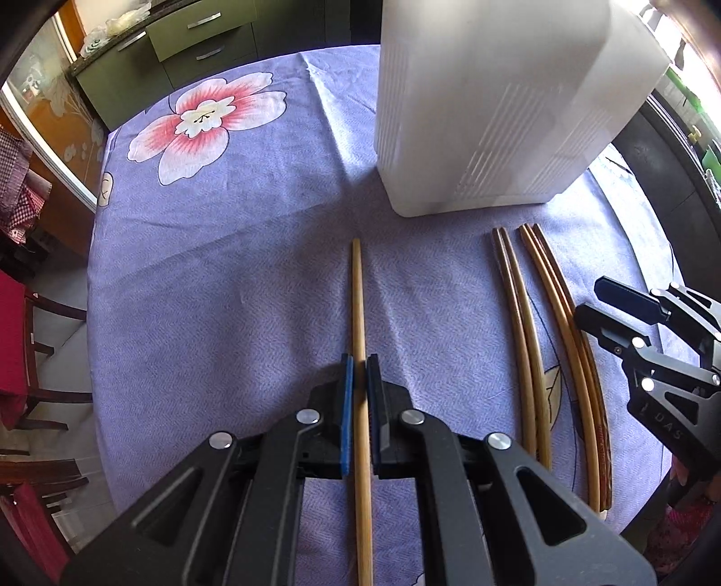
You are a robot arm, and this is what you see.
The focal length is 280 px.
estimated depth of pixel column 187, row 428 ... 4.5 inches
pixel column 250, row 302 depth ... 5.4 inches
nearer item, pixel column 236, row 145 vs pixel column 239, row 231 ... pixel column 239, row 231
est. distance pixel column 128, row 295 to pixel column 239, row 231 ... 3.5 inches
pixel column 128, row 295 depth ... 5.3 inches
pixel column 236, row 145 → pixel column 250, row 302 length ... 5.0 inches
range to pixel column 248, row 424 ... 4.6 inches
